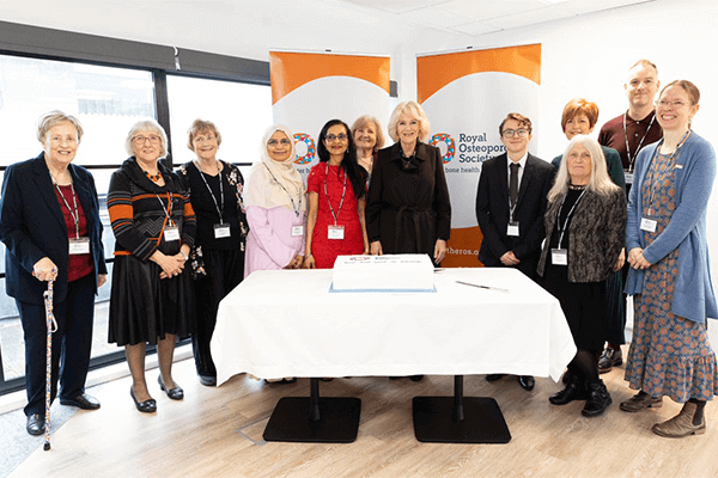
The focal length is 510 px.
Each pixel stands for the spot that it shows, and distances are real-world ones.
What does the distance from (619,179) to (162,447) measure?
2.86 m

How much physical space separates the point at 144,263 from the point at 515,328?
1955mm

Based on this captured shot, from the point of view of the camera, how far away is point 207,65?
379 centimetres

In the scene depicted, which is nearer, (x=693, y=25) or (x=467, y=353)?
(x=467, y=353)

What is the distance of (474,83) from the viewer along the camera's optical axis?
3725 mm

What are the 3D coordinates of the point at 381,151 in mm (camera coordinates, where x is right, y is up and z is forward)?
(140, 558, 3264)

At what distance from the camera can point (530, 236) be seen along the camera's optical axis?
9.78 ft

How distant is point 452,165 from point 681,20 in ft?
6.77

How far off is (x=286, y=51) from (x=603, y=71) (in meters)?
2.66

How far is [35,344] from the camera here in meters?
2.75

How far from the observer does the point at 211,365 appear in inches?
134

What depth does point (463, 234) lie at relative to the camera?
3.88m

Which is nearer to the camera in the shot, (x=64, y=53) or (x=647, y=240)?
(x=647, y=240)

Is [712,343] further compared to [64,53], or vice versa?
[712,343]

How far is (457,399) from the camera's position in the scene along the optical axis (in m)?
2.69

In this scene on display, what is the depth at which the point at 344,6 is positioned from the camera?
453cm

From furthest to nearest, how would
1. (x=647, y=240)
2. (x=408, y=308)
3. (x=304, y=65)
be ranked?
(x=304, y=65), (x=647, y=240), (x=408, y=308)

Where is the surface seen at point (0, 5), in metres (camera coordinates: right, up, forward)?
(-1.99, 1.30, 2.85)

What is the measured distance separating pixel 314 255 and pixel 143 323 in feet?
3.49

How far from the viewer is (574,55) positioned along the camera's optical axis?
14.7 ft

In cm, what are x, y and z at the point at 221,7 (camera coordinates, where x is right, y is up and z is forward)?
(-104, 175, 389)

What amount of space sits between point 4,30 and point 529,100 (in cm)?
326

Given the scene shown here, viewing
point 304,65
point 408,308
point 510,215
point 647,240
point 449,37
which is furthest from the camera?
point 449,37
